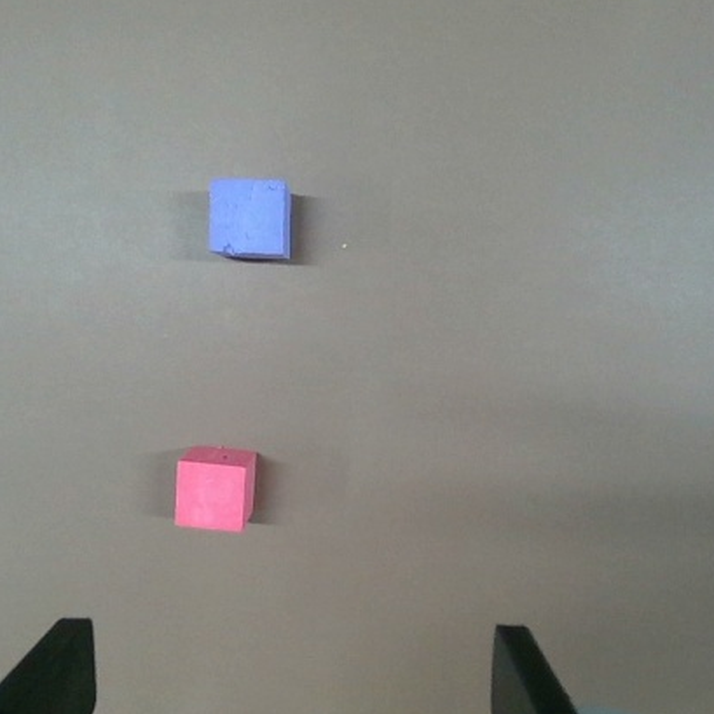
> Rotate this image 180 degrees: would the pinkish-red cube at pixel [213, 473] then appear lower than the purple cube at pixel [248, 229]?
no
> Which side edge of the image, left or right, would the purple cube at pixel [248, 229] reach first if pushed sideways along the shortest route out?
left
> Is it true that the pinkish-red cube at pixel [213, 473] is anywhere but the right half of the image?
yes
